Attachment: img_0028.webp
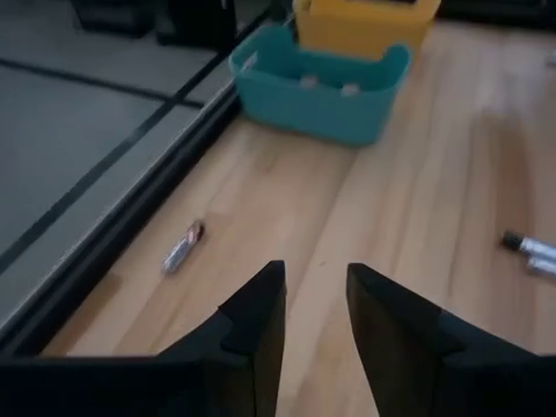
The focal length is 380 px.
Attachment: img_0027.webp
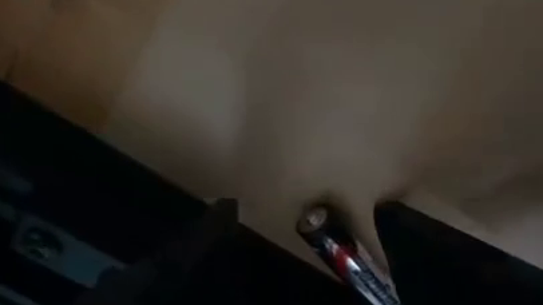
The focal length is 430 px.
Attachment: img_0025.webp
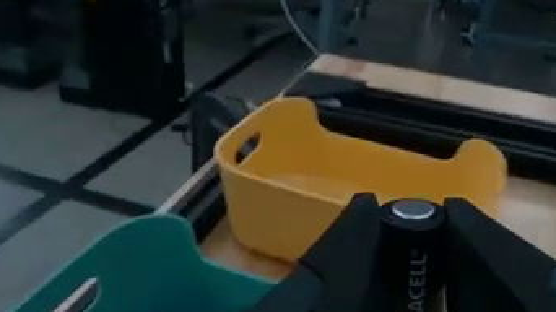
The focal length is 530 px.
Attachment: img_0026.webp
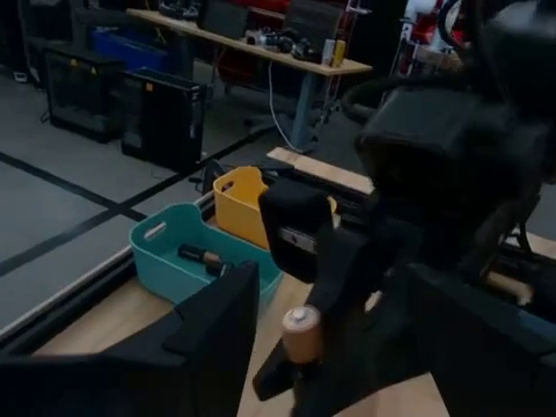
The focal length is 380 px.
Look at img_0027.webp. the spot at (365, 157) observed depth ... 99 mm
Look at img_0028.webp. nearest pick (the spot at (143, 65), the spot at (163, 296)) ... the spot at (163, 296)
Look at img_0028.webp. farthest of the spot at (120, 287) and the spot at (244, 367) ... the spot at (120, 287)
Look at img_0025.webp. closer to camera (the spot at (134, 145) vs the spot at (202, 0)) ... the spot at (134, 145)
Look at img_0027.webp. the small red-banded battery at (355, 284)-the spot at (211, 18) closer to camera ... the spot at (211, 18)
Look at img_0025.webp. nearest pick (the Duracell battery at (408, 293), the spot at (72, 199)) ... the Duracell battery at (408, 293)
